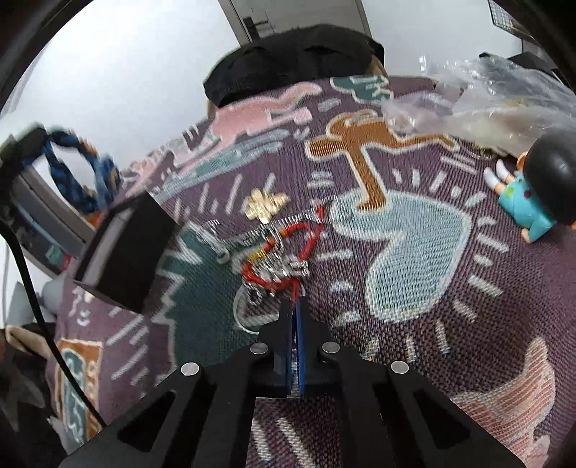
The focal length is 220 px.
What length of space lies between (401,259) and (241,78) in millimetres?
568

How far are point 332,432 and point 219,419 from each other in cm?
7.6

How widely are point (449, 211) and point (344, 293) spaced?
0.342 ft

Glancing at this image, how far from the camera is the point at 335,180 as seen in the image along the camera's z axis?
7.56 inches

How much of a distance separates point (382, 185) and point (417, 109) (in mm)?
121

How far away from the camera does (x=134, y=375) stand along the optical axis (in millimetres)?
138

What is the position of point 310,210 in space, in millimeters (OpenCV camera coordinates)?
(15, -31, 181)

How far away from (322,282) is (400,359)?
7.0 cm

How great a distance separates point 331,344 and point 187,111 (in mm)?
1810

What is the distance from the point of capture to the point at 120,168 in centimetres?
152.9

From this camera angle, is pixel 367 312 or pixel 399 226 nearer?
pixel 367 312

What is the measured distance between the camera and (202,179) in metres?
0.28

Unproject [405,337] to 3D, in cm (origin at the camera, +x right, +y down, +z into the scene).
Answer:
(6.4, 5.0, 10.5)

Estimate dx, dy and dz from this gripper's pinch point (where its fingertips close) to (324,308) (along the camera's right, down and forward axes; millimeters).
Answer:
(19, 1, 2)

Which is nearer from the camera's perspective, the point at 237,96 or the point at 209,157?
the point at 209,157

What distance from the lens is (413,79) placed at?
27.5 cm

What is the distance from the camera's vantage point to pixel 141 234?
7.35 inches

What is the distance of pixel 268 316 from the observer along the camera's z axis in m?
0.14

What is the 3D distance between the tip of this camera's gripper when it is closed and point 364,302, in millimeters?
43

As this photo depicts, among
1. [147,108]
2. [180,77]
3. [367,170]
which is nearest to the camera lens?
[367,170]

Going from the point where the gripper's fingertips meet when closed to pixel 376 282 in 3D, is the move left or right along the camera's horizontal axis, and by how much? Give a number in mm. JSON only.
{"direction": "right", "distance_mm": 51}

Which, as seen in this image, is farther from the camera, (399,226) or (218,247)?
(218,247)

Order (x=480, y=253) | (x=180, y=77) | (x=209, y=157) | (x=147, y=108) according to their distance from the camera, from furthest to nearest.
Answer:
(x=147, y=108)
(x=180, y=77)
(x=209, y=157)
(x=480, y=253)

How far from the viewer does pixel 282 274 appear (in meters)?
0.15

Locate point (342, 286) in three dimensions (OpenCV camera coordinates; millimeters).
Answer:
(32, 24, 136)

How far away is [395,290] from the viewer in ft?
0.40

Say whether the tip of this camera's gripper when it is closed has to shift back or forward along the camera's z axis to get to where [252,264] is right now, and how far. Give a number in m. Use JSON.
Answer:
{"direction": "forward", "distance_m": 0.038}
